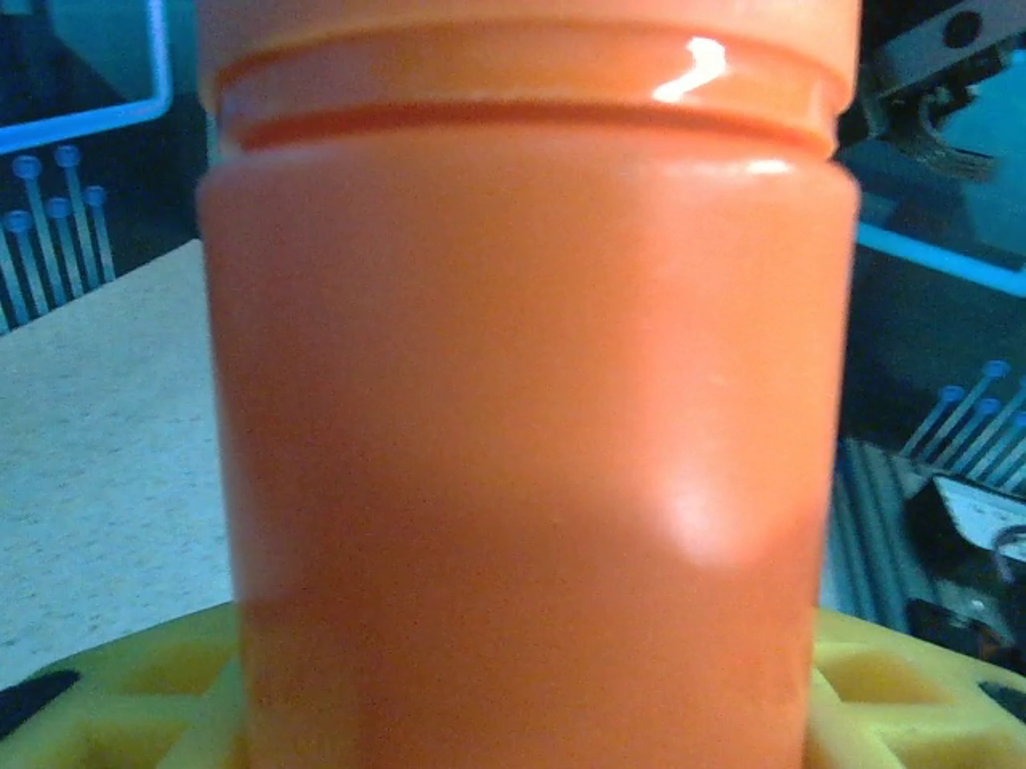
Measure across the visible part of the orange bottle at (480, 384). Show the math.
Physical size ≈ 5.3 cm
Edges: (218, 384), (839, 384)
Apparent size = 839 - 218 = 621 px
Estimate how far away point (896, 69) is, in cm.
11.9
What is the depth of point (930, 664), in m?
0.07
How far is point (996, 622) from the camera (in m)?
0.50
